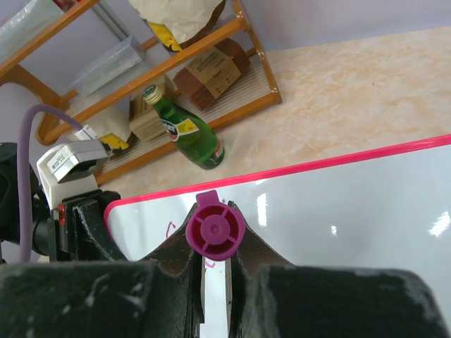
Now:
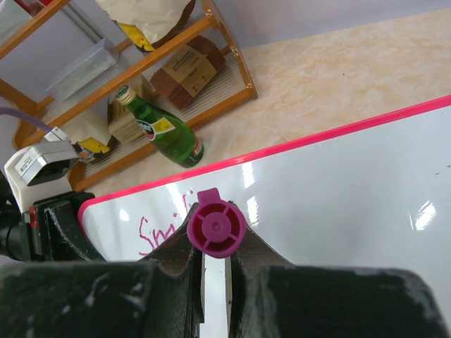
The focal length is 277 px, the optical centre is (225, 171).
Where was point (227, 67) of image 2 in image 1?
[252, 70]
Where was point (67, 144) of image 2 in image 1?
[97, 143]
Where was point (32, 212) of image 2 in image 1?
[61, 209]
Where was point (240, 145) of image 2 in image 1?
[262, 150]
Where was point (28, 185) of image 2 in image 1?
[58, 182]
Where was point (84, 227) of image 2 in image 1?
[110, 227]
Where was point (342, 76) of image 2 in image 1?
[371, 85]
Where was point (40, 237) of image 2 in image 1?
[67, 235]
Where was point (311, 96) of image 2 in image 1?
[338, 104]
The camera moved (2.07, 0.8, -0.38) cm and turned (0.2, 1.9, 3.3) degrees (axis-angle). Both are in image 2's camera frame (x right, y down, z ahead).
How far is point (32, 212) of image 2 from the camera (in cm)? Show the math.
Match in image 1: (61, 209)
Lens distortion: small
With the camera's turn undone = (61, 209) rotated by (-0.2, -1.9, -3.3) degrees = (51, 221)
Disparity in x = 51 - 32 = 19 px
Pixels from centre = 51 - 225 = -174 px
Depth = (focal length * move right - pixels from centre * move ahead) / disparity = (277 * 2.07 - (-174) * (-0.38)) / 19 = (573.39 - 66.12) / 19 = 507.27 / 19 = 26.7 cm
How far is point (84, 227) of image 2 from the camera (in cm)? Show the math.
Match in image 1: (110, 227)
Lens distortion: small
With the camera's turn undone = (110, 227) rotated by (-0.2, -1.9, -3.3) degrees = (103, 236)
Disparity in x = 103 - 84 = 19 px
Pixels from centre = 103 - 225 = -122 px
Depth = (focal length * move right - pixels from centre * move ahead) / disparity = (277 * 2.07 - (-122) * (-0.38)) / 19 = (573.39 - 46.36) / 19 = 527.03 / 19 = 27.7 cm
